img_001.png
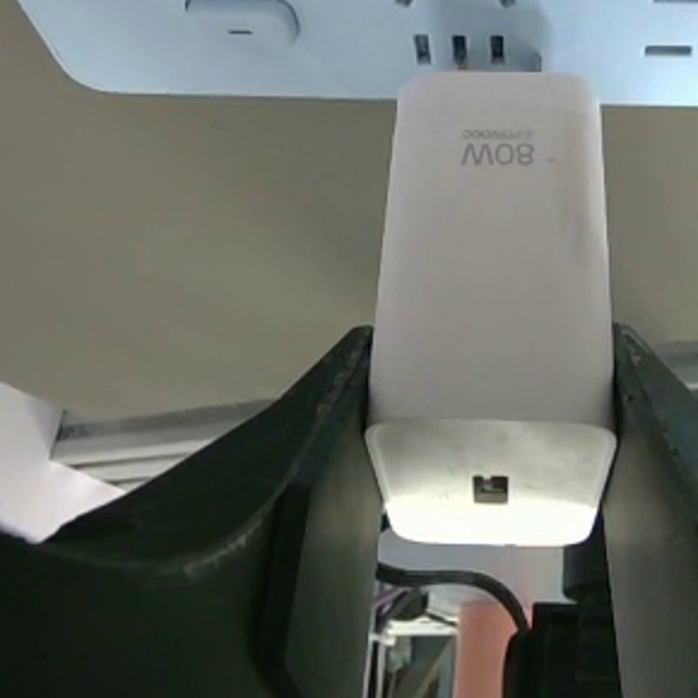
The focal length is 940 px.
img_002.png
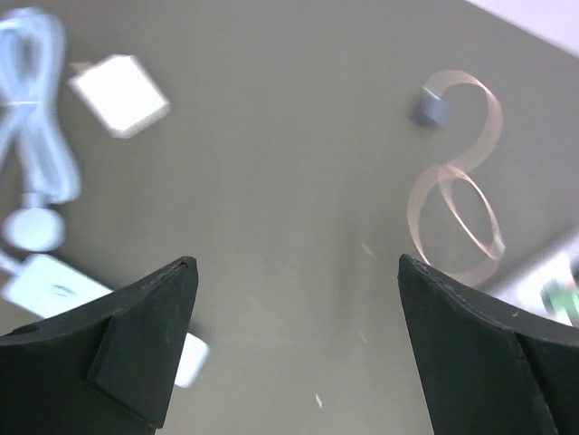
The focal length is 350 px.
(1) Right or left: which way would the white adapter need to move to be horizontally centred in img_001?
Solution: left
